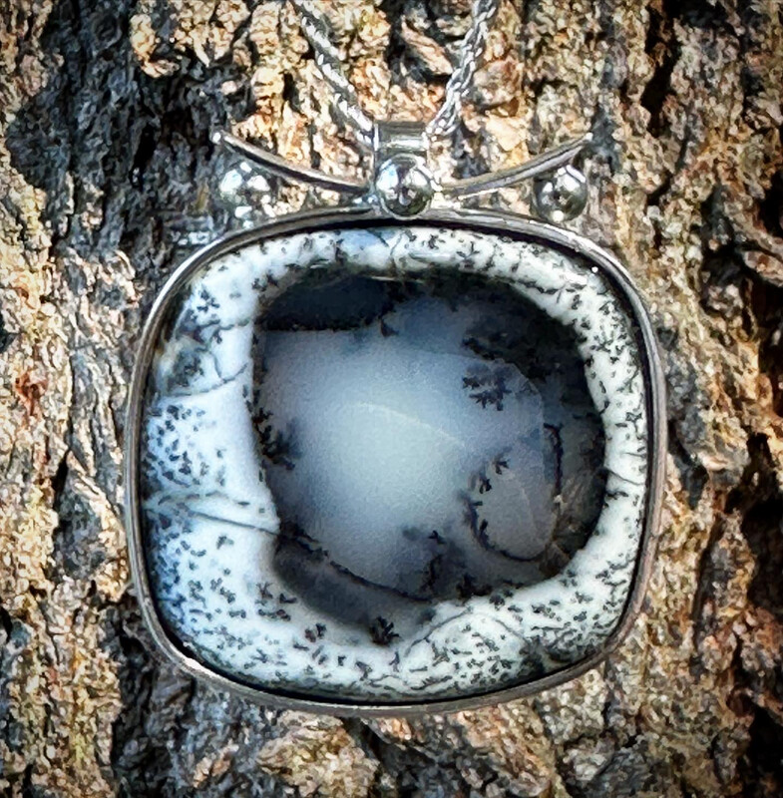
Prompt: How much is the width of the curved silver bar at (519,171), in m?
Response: Approximately 0.001 m.

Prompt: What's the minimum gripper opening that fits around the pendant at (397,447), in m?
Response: Approximately 0.038 m.

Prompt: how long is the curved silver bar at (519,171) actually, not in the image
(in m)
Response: Approximately 0.010 m.

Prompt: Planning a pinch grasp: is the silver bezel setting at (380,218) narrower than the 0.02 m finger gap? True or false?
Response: False.

